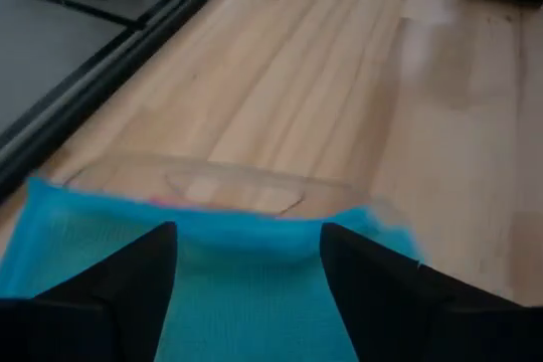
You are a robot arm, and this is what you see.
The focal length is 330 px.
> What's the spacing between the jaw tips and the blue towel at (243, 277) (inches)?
4.8 in
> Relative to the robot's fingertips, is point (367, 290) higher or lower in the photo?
lower
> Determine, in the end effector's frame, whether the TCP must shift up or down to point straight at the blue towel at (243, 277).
down
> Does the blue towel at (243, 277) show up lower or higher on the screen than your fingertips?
lower
